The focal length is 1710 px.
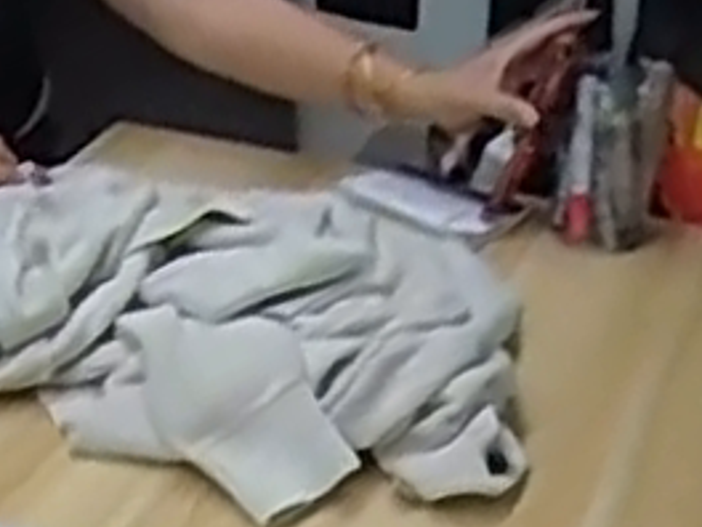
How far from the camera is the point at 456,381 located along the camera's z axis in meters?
1.16

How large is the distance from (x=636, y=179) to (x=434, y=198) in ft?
0.56

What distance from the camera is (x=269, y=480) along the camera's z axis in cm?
108.8

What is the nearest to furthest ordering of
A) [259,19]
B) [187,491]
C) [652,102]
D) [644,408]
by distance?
[187,491], [644,408], [652,102], [259,19]

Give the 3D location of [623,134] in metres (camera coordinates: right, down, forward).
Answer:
(0.220, -0.104, 1.412)

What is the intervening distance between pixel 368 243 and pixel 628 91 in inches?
10.10

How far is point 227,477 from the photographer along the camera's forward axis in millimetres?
1096

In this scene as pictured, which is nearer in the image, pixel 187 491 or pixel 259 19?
pixel 187 491

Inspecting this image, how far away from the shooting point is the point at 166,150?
1.61 meters

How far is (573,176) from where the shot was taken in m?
1.45

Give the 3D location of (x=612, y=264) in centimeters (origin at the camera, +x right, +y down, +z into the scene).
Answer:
(21.3, 0.2, 141.5)

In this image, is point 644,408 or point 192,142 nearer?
point 644,408

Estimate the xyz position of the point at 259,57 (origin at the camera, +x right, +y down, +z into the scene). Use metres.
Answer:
(-0.083, -0.185, 1.545)

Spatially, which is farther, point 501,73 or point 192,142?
point 192,142

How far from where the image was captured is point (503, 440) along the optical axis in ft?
3.74

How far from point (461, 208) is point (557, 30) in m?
0.17

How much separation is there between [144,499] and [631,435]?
35.3 cm

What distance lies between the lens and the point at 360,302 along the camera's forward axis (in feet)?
4.01

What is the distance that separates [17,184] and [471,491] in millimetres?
505

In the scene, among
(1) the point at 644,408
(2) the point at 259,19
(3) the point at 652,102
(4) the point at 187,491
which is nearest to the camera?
(4) the point at 187,491

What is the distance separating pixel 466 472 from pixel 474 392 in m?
0.07

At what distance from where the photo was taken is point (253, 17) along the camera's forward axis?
1.55 metres

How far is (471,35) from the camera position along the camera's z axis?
2586mm
